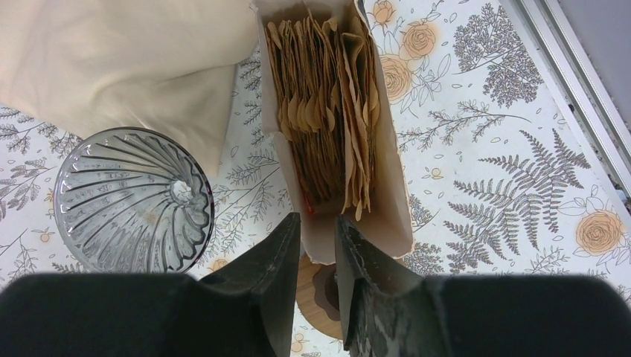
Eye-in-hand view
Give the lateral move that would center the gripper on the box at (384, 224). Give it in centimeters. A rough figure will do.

4 centimeters to the right.

